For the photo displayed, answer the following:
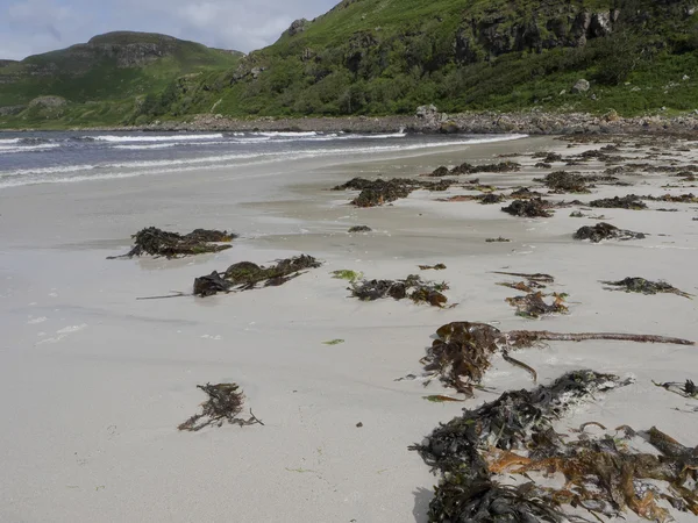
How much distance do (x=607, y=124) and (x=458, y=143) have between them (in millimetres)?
13088

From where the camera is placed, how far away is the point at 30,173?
51.9 ft

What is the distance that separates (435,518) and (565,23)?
241ft

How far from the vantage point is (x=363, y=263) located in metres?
5.50

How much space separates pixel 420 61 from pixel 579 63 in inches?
1168

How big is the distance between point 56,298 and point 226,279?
166 centimetres

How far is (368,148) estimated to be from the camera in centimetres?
2853

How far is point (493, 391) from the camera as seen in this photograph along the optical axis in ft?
9.37

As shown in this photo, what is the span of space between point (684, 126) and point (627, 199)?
30.0 m

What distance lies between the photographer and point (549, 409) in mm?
2521

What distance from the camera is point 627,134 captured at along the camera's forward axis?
3005 cm

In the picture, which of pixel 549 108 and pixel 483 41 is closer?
pixel 549 108

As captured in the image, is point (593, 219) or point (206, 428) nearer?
point (206, 428)

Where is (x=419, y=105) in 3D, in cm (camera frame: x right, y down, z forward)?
(994, -2210, 6462)

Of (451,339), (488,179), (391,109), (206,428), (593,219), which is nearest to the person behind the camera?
(206,428)

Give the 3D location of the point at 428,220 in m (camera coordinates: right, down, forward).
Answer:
(1.40, -0.73, 8.06)

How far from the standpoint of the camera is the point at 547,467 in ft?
7.09

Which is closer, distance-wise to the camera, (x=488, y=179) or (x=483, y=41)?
(x=488, y=179)

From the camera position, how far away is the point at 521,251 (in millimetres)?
5809

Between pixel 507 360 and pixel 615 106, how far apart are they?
46270mm

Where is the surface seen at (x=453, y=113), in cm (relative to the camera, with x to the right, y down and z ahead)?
(1296, -1846, 5694)

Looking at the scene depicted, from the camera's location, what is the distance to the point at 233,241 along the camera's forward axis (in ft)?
22.3

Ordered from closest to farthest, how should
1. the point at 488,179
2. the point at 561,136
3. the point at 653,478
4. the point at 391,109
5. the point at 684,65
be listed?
the point at 653,478, the point at 488,179, the point at 561,136, the point at 684,65, the point at 391,109
